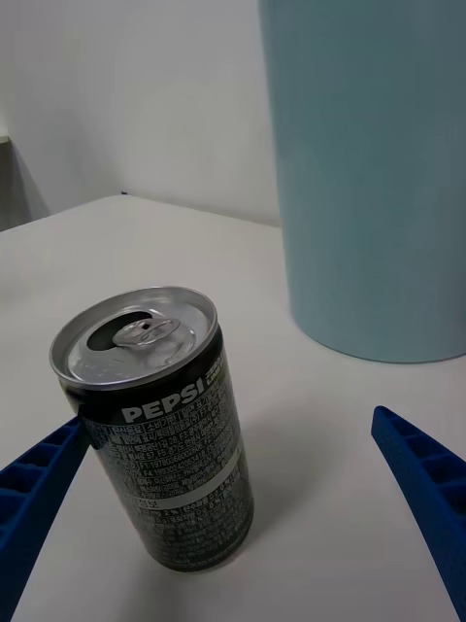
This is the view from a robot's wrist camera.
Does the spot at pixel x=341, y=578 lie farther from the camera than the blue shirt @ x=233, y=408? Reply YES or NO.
not in view
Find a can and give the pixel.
x=164, y=429
